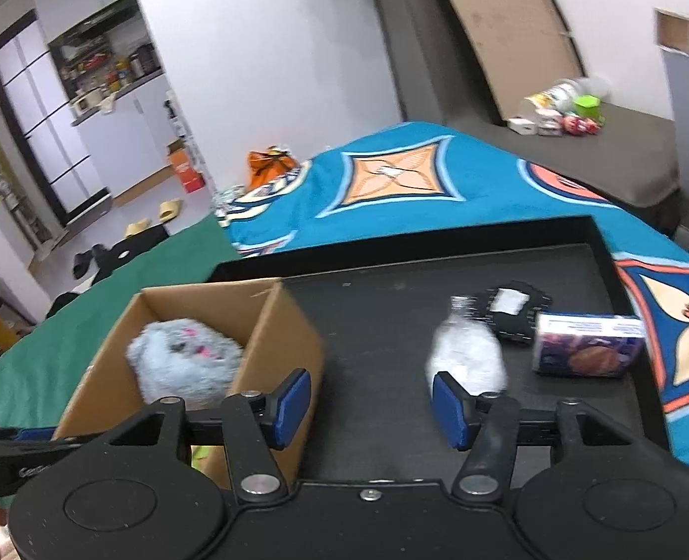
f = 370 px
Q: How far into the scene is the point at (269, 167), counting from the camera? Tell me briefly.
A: It's roughly 130.2 cm from the lens.
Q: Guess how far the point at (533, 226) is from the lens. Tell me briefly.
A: I'd estimate 29.6 cm.
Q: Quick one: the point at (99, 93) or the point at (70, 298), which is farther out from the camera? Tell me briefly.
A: My answer is the point at (99, 93).
